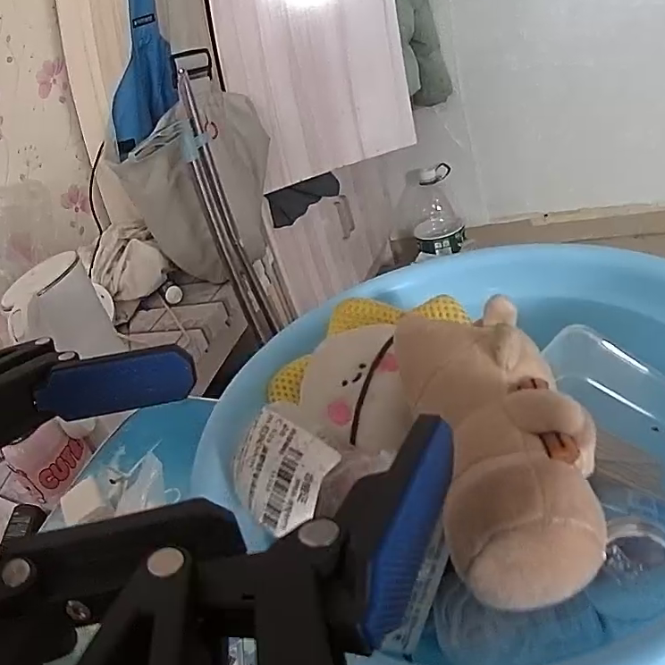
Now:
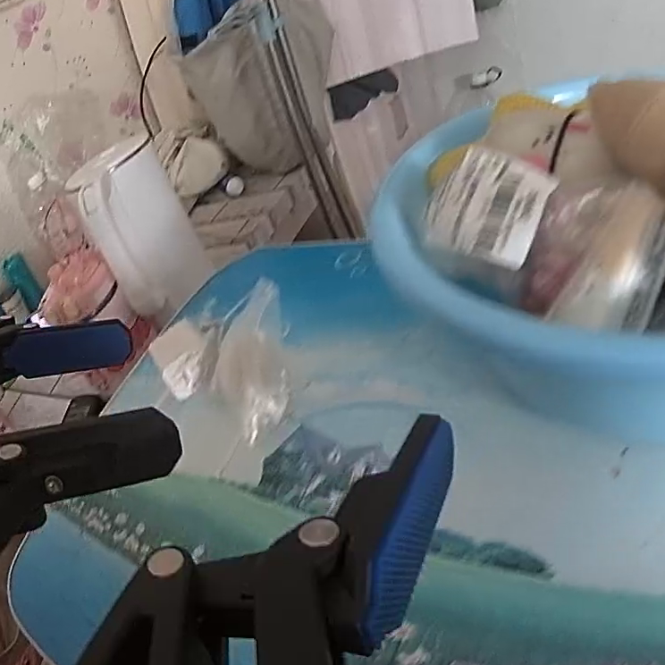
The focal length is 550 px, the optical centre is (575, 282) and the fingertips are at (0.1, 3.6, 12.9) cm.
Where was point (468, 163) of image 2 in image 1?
[264, 422]
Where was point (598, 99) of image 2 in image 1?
[401, 343]
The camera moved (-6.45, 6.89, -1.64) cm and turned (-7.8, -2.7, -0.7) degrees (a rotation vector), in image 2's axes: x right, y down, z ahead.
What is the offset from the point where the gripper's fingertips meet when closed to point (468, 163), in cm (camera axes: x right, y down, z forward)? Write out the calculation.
Match in image 1: (264, 422)
Lens distortion: too large to triangulate
Depth by eye ≈ 19.6 cm
Right of the camera ≈ -3.9 cm
Down from the camera ≈ -4.4 cm
From the fingertips = (right, down, depth) − fingertips = (-3.9, -4.4, 19.6) − (0.1, 3.6, 12.9) = (-4.0, -8.0, 6.7) cm
If I closed now, would that point be between the fingertips? no
